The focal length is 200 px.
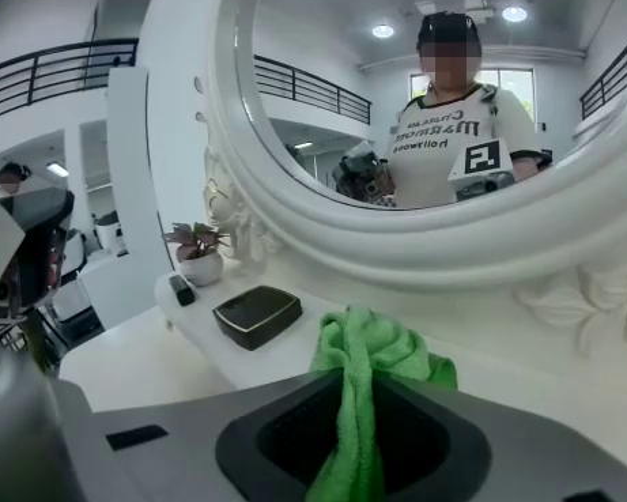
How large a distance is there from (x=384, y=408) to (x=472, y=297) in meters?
0.09

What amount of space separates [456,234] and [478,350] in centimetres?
9.5

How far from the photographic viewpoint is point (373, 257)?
13.7 cm

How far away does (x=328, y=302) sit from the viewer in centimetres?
21.2

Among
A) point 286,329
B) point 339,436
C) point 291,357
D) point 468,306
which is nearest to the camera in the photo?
point 339,436

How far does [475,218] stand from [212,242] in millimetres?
296

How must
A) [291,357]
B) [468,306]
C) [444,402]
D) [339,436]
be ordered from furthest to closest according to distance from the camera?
[291,357] > [468,306] > [339,436] > [444,402]

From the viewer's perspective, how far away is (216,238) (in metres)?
0.29

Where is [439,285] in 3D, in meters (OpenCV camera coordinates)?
(0.078, 0.021, 0.110)

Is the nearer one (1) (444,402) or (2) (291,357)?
(1) (444,402)

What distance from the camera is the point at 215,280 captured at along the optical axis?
0.973 ft

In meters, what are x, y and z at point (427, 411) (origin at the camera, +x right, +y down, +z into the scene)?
(0.038, 0.058, 0.053)

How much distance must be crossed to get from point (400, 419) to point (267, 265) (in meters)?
0.24

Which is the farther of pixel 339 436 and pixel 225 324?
pixel 225 324

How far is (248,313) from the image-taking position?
0.593ft

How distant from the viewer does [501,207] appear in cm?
7.3

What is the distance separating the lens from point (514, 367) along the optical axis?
8.7cm

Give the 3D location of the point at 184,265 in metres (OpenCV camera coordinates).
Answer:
(-0.178, 0.018, 0.271)

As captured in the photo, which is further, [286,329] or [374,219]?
[286,329]

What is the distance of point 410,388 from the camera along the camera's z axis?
0.07m

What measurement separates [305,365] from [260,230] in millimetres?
177

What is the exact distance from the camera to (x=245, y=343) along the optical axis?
0.16m

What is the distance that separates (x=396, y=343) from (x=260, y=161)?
0.728 ft
